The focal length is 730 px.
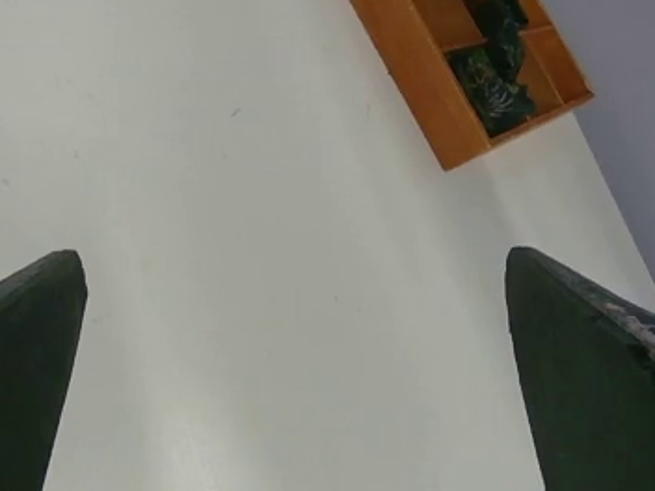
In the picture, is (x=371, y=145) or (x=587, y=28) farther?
(x=587, y=28)

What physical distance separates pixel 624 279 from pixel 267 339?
1.565 feet

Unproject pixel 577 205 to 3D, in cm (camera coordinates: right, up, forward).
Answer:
(25.8, 4.2, 75.9)

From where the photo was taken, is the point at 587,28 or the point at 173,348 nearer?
the point at 173,348

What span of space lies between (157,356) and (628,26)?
28.23 inches

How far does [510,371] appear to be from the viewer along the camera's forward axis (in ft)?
1.89

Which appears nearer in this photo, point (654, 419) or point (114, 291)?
point (654, 419)

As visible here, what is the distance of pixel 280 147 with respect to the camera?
0.49 meters

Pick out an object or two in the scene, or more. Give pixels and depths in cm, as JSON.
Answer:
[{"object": "orange compartment tray", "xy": [374, 2], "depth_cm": 59.4}]

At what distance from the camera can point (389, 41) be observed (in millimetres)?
598

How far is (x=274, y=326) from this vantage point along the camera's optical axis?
1.417 ft

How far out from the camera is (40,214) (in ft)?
1.16

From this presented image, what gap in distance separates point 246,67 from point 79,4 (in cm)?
12.2

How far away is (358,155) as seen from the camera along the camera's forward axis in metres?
0.54

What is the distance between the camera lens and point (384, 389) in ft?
1.56

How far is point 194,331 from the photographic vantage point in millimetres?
394

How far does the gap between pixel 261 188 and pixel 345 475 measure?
177 millimetres

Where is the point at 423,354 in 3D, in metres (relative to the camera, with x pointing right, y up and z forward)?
(0.065, -0.074, 0.512)
